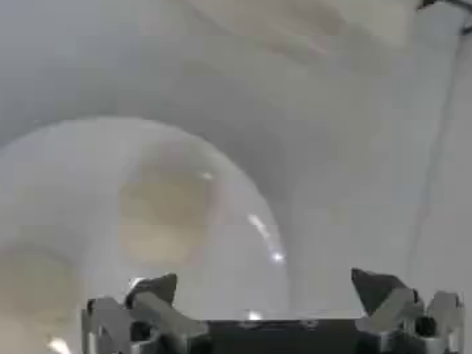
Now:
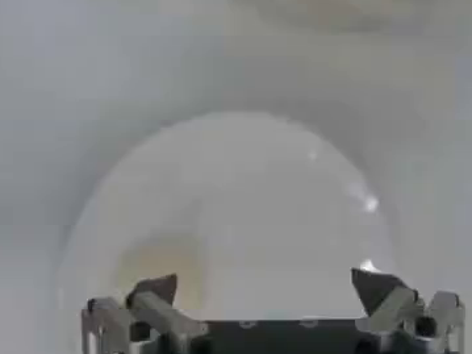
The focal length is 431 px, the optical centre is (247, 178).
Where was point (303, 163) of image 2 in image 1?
[209, 185]
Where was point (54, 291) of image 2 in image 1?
out of view
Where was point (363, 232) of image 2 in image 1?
[263, 263]
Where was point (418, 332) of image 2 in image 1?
on the gripper
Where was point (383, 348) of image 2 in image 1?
on the gripper
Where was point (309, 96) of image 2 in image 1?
[228, 115]
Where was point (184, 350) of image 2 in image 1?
on the gripper
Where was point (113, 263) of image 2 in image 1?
out of view
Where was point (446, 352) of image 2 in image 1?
on the gripper
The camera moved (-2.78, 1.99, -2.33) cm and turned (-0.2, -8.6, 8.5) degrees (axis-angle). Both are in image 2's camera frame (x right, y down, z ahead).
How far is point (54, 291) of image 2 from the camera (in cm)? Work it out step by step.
Match in image 1: out of view, so can't triangulate
Estimated depth ≈ 35.3 cm
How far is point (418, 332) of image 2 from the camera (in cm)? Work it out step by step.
Match in image 1: it moves with the camera, so can't triangulate
Estimated depth ≈ 13.1 cm
